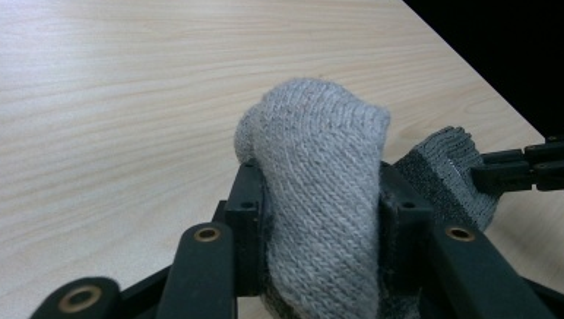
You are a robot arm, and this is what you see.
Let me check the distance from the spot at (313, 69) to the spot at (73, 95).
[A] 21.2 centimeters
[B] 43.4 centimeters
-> A
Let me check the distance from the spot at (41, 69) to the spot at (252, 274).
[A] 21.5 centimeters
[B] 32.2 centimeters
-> A
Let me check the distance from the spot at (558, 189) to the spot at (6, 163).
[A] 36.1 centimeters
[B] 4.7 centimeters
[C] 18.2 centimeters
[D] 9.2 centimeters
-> A
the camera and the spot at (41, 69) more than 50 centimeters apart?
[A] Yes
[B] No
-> B
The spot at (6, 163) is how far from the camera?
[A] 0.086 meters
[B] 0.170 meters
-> B
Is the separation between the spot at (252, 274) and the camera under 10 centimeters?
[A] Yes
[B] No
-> A
